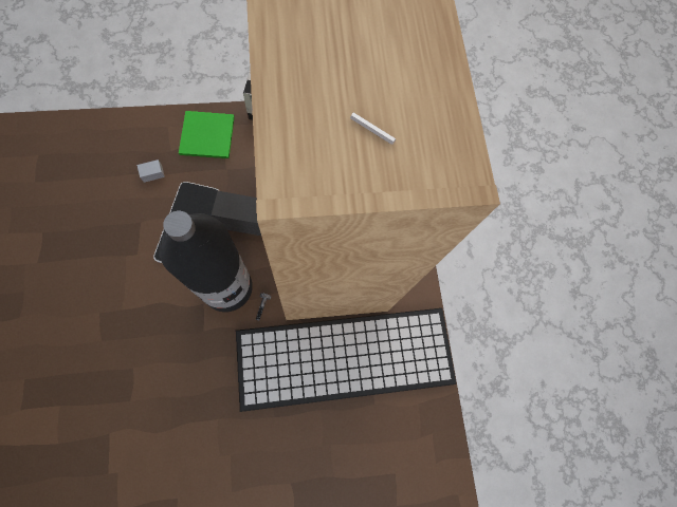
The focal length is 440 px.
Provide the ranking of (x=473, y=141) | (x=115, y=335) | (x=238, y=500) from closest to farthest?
(x=473, y=141) < (x=238, y=500) < (x=115, y=335)

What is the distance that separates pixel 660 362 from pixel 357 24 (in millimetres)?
1547

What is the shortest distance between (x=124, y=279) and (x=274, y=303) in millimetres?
262

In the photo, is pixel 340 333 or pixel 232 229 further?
pixel 232 229

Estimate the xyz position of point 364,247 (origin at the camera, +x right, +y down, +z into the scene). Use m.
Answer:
(0.023, -0.005, 0.400)

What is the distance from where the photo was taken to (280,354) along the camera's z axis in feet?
2.394

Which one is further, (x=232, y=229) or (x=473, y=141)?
(x=232, y=229)

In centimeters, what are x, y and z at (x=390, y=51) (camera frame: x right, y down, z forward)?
(4.3, -16.6, 36.3)

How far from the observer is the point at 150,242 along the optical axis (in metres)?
0.787

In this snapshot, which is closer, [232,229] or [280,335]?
[280,335]

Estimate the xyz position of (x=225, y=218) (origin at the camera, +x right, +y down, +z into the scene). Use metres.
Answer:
(-0.190, -0.060, 0.744)

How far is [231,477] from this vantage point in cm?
68.6

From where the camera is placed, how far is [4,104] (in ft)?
4.973

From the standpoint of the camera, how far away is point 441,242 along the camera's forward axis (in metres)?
0.408

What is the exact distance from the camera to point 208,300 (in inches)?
26.10

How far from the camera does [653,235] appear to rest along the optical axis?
1.541 metres

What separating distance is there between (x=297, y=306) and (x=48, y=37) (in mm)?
1627

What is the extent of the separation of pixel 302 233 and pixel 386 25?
7.47 inches

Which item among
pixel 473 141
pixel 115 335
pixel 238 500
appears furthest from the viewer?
pixel 115 335

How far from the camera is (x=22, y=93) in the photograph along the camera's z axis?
5.027ft

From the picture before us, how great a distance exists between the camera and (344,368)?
28.75 inches

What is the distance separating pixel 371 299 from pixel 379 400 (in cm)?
19.6

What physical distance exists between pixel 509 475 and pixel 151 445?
104.0 cm
